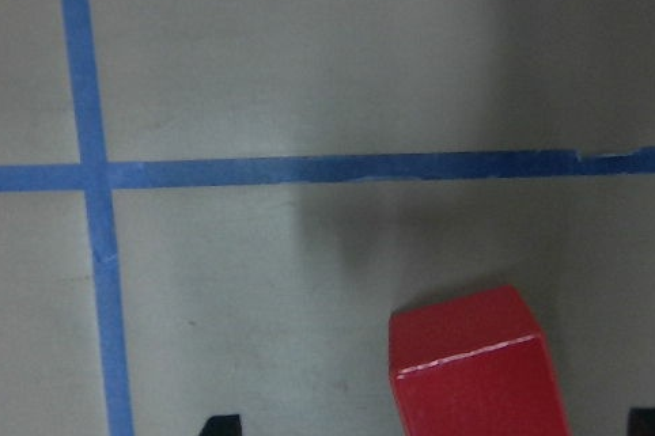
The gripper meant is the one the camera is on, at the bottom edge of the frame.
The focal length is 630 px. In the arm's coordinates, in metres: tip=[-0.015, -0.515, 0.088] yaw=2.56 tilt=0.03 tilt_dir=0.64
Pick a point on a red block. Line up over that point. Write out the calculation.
Red block: pixel (481, 414)
Spot straight below the gripper: (424, 374)
Error right in the picture ≈ 0.018 m
Error up in the picture ≈ -0.012 m
Picture right, in the arm's axes = (cos(yaw), sin(yaw)) = (cos(2.56), sin(2.56)) = (-0.836, 0.549)
Picture up, in the arm's axes = (-sin(yaw), cos(yaw)) = (-0.549, -0.836)
Move = error right × picture right + error up × picture up = 0.018 × (-0.836, 0.549) + (-0.012) × (-0.549, -0.836) = (-0.008, 0.020) m
Target = tip + move = (-0.015, -0.515) + (-0.008, 0.020) = (-0.023, -0.495) m
Length of the move = √((-0.008)² + 0.020²) = 0.022 m
Lined up to begin with (within 0.02 m)? 0.022 ≥ 0.02, so no
